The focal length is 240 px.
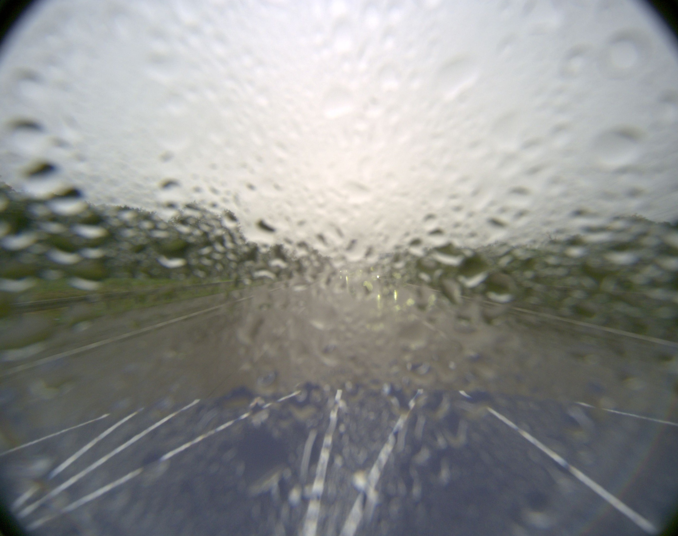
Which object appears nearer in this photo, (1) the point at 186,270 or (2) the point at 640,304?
(2) the point at 640,304

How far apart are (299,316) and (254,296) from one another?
7830mm

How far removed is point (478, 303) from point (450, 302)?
3058 millimetres

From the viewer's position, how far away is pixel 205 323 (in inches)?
311

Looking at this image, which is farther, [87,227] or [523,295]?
[87,227]

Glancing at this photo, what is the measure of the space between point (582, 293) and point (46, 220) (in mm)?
79259

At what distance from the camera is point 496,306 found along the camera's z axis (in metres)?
10.4

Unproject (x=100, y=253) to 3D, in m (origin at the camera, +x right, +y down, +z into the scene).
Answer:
(-57.27, -4.08, 56.84)

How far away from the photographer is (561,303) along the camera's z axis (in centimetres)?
764

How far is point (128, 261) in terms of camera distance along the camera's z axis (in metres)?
59.1

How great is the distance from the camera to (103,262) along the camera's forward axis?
55259 mm

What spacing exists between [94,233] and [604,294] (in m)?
86.7

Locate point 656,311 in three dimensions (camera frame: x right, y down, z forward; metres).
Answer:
(6.98, 0.89, 5.26)

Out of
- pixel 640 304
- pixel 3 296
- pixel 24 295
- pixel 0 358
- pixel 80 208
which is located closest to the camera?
pixel 0 358

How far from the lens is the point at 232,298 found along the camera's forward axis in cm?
1465

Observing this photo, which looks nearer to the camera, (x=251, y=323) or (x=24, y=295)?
(x=251, y=323)

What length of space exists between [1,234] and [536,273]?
60.1 m

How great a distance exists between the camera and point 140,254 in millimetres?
58020

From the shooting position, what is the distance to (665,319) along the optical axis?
5051 mm

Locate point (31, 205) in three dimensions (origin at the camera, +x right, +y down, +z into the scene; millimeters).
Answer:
(-64676, -13544, 49888)

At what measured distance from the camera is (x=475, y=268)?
1549 cm

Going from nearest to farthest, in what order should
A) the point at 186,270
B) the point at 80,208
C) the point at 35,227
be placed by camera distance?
the point at 35,227, the point at 80,208, the point at 186,270

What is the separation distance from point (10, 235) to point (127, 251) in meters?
21.0
